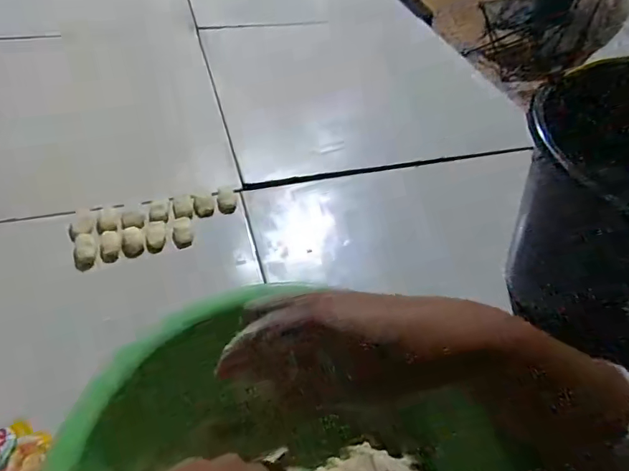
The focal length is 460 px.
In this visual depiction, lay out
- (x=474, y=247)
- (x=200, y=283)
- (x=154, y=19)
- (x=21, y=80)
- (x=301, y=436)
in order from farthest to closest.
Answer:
(x=154, y=19), (x=21, y=80), (x=474, y=247), (x=200, y=283), (x=301, y=436)

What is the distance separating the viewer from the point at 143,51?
0.911 meters

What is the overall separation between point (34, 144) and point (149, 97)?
240 mm

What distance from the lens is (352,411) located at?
37.7 centimetres

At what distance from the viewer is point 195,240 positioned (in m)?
0.533

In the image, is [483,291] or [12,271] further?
[483,291]

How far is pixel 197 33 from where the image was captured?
913 millimetres

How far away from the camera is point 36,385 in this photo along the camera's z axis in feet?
1.371

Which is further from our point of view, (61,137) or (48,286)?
(61,137)

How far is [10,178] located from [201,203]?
514mm

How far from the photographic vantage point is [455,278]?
2.528ft

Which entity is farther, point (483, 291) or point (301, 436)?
point (483, 291)

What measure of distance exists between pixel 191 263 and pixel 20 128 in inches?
22.55

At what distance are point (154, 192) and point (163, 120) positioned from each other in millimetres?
152

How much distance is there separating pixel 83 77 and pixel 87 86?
0.018 m

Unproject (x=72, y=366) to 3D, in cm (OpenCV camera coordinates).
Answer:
(-24.3, 13.1, 44.5)

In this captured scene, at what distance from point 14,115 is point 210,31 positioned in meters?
0.406

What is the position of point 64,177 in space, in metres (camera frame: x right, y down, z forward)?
(-0.504, -0.117, 0.898)

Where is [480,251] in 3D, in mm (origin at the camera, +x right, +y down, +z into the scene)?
(258, 25, 728)

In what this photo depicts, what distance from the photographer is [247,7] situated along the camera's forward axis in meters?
0.906

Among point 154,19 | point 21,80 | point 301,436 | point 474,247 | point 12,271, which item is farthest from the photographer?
point 154,19

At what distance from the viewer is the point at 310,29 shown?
2.804ft

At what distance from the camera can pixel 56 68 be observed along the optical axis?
0.870 meters
